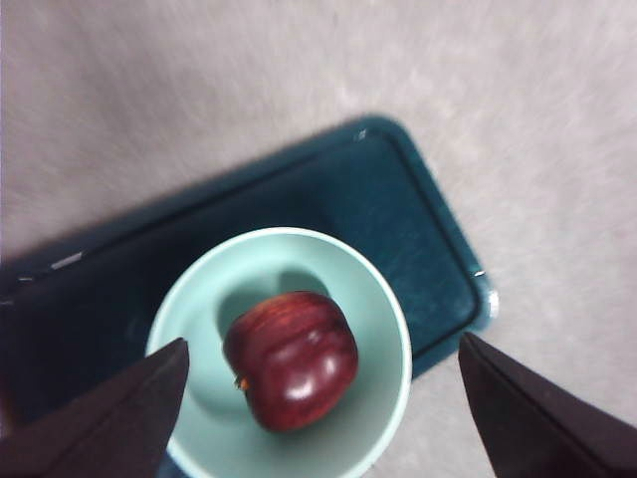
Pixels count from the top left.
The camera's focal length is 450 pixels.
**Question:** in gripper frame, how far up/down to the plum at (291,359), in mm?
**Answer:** You'd move 55 millimeters down.

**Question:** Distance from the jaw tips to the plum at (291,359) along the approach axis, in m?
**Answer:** Around 0.072 meters forward.

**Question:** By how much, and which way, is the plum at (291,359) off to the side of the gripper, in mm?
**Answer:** Just about 17 millimeters to the left.

